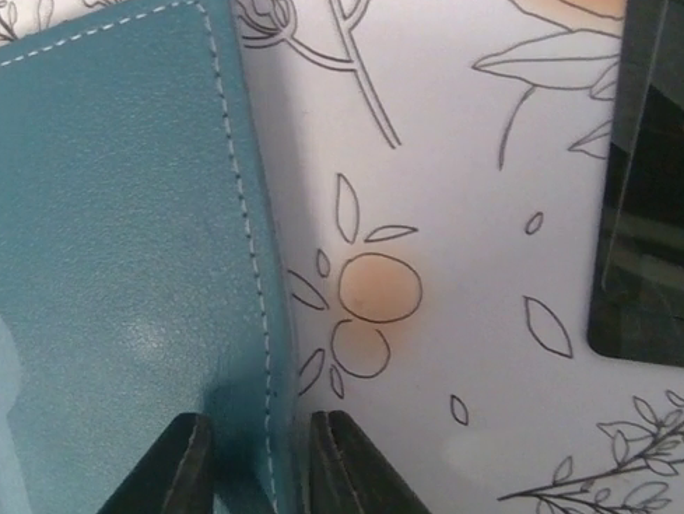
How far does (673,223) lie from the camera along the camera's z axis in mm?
84

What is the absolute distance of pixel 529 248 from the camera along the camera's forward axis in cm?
8.9

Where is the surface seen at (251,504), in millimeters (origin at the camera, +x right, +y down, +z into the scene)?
(-15, 41, 100)

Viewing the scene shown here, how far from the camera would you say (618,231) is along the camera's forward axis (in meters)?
0.086

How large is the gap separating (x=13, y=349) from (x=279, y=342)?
0.176 feet

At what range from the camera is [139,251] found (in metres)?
0.097

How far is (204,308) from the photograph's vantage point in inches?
3.78

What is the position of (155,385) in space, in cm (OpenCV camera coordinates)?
(-3.2, 2.2, 10.0)

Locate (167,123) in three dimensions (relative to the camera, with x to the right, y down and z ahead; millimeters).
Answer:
(-28, -21, 93)

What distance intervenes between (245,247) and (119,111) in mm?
31

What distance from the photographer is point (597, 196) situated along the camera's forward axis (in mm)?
86

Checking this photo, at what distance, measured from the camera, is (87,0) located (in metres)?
0.096

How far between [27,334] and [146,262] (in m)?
0.030

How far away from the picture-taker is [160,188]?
0.095 metres

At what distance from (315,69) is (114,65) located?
0.033 m

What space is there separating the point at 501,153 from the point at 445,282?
2.0 cm

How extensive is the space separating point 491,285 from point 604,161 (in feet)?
0.073

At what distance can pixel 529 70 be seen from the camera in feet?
0.280
